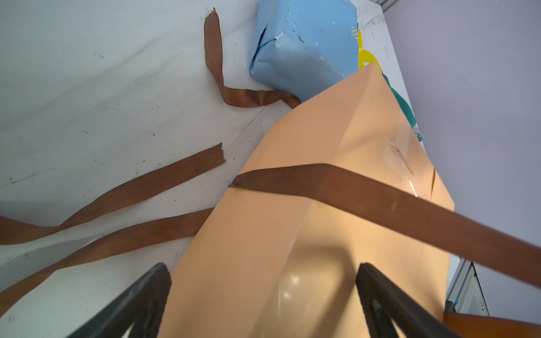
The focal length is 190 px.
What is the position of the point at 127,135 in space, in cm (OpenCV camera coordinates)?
(-12.9, -2.8, 17.6)

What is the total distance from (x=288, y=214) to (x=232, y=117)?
0.166m

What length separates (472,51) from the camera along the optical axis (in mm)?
467

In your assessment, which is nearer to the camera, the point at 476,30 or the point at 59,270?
the point at 59,270

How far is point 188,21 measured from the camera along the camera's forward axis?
0.226 m

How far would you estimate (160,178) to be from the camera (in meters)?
0.183

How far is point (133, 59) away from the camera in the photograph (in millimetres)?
189

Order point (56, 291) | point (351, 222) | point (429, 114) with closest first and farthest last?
1. point (351, 222)
2. point (56, 291)
3. point (429, 114)

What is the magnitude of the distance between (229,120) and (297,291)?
0.191 m

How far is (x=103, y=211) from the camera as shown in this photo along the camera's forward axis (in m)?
0.158

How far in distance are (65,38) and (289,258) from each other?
24.7cm

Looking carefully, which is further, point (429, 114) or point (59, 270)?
point (429, 114)

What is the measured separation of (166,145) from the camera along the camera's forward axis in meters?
0.191

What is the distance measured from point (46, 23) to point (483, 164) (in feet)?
2.753

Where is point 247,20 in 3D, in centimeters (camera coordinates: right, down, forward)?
(-2.6, -19.8, 27.4)

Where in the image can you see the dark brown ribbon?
[381, 201]

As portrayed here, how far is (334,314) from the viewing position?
0.092 metres

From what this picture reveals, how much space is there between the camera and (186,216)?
0.620 ft
